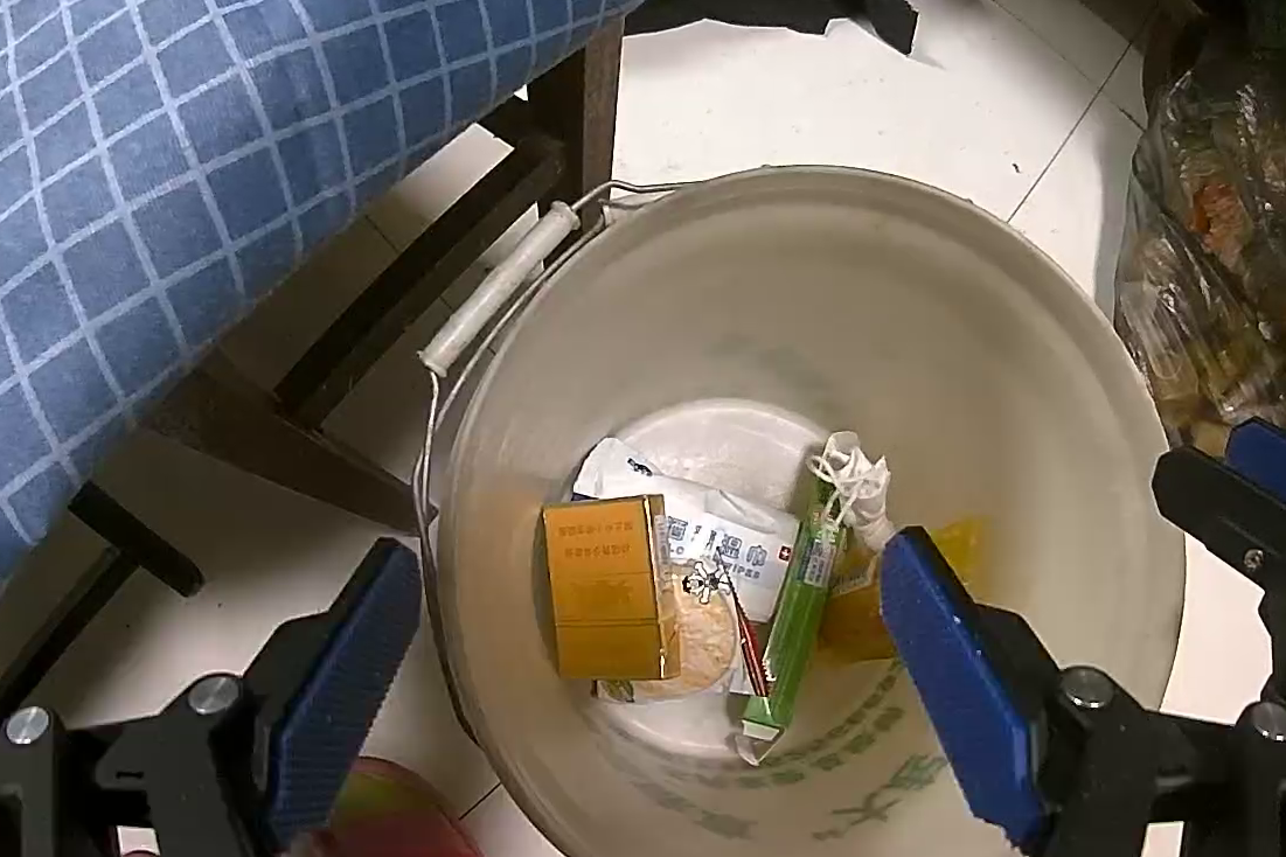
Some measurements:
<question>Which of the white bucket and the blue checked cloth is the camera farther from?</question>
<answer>The white bucket</answer>
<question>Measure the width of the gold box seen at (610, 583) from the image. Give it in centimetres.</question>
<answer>5.9 centimeters</answer>
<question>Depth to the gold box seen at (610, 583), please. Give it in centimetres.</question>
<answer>32.9 centimeters</answer>
